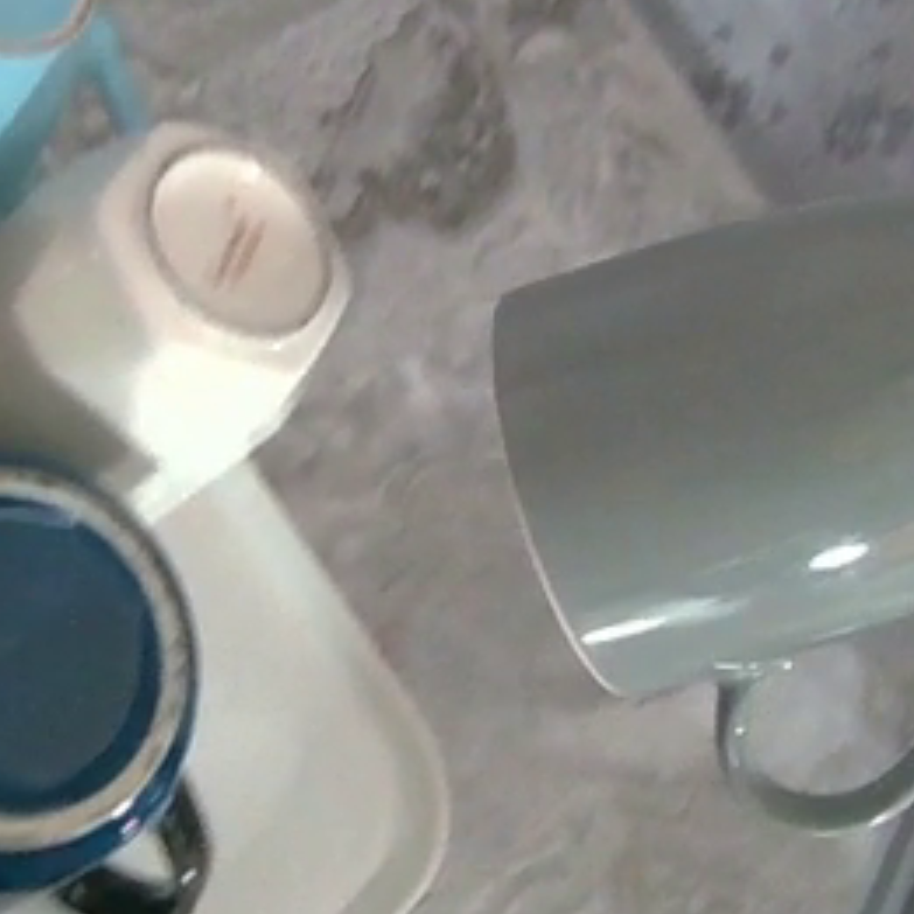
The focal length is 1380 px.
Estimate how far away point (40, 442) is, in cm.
29.7
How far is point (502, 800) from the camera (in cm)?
42.0
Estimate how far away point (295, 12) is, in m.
0.524
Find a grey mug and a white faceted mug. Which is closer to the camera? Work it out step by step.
Grey mug: pixel (803, 428), depth ≈ 22.4 cm
White faceted mug: pixel (152, 288), depth ≈ 27.5 cm
Depths: 22.4 < 27.5
Answer: grey mug
